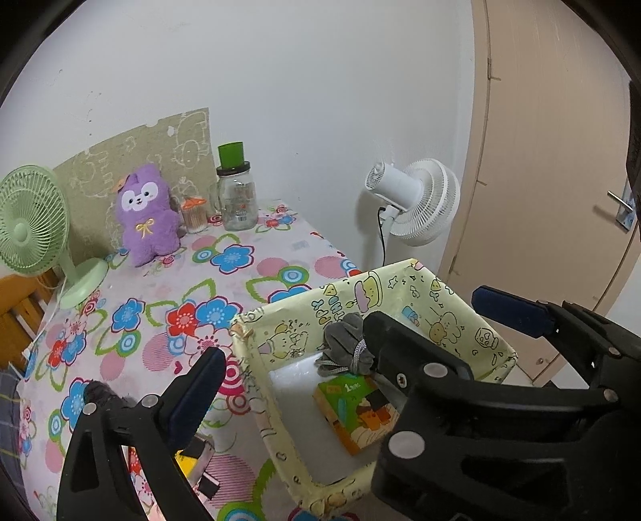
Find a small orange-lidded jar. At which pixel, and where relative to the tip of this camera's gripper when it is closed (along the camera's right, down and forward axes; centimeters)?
[194, 215], offset (-28.8, -18.1, 35.7)

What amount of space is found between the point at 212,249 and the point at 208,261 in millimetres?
40

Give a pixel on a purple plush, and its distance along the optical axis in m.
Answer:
(145, 215), 0.394 m

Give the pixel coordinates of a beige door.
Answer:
[553,180]

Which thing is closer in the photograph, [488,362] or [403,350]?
[403,350]

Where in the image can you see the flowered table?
(168, 289)

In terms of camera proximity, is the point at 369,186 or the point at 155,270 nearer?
the point at 155,270

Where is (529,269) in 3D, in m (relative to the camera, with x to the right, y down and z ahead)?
(0.878, -0.044, 0.782)

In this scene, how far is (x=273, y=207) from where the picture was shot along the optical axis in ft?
1.98

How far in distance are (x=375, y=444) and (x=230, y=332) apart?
0.16 meters

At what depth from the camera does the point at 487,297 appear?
0.13 meters

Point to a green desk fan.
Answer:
(32,233)

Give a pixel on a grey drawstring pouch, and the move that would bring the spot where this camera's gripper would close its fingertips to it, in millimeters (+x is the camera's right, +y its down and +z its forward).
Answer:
(347, 350), offset (22, 27, 81)

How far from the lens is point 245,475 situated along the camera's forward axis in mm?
166

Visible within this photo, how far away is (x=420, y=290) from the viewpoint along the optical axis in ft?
0.80

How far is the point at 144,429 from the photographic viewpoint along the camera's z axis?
0.05 m

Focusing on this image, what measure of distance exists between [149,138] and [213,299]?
16.93 inches

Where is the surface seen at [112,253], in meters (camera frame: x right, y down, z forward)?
(-0.547, -0.068, 0.463)

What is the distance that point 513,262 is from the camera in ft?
2.79

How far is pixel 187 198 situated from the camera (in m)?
0.47

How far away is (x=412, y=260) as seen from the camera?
0.822 ft

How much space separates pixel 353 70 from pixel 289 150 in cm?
32.5

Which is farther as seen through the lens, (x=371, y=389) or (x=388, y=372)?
(x=371, y=389)
